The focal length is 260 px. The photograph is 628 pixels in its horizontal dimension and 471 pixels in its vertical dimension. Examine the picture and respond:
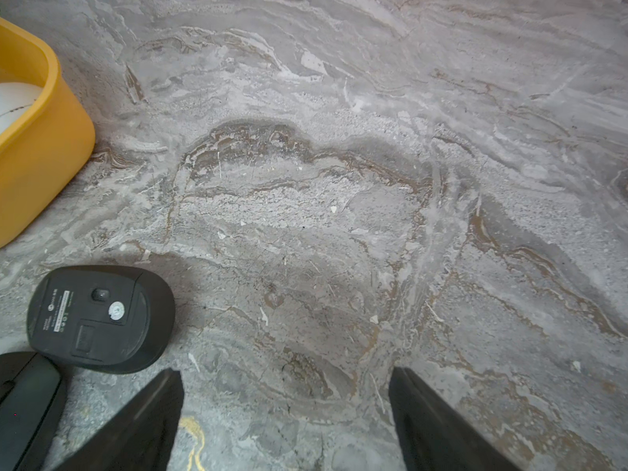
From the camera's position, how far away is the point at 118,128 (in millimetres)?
227

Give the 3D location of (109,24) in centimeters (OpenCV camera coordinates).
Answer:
(-23.1, -22.2, 27.2)

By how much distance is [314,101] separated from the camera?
26.5 centimetres

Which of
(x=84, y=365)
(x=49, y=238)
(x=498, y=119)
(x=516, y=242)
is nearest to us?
(x=84, y=365)

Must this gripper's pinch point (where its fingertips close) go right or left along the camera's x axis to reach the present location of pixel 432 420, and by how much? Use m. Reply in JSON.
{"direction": "right", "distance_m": 0.040}

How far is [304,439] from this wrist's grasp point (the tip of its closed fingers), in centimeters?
10.2

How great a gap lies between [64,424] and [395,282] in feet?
0.789

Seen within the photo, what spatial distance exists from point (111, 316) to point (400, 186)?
9.28 inches

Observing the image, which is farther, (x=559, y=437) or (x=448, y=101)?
(x=448, y=101)

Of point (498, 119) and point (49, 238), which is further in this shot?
point (498, 119)

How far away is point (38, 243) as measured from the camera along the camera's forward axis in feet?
0.607

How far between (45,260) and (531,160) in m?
0.427

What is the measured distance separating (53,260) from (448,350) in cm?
30.1

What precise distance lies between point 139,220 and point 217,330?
0.107 metres

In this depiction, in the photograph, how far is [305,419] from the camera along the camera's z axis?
17.3 centimetres

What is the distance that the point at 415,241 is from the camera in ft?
0.741

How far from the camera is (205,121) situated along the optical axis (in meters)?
0.241

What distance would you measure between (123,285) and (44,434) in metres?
0.092

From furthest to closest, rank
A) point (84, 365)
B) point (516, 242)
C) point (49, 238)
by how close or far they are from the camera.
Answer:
point (516, 242)
point (49, 238)
point (84, 365)

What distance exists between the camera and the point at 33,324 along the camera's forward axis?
14.7 centimetres

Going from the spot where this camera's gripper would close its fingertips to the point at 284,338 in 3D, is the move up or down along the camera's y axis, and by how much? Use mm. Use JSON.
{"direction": "down", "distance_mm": 19}

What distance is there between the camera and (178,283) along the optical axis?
19.0 cm

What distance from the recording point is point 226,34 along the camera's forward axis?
0.284m

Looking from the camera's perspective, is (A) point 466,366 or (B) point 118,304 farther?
(A) point 466,366

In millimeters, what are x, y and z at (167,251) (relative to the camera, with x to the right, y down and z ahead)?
(-116, 11, 197)

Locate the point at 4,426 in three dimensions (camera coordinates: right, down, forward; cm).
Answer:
(-17.2, 10.0, 13.0)

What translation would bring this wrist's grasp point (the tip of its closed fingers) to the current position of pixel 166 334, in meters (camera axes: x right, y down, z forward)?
(-0.082, 0.008, 0.059)
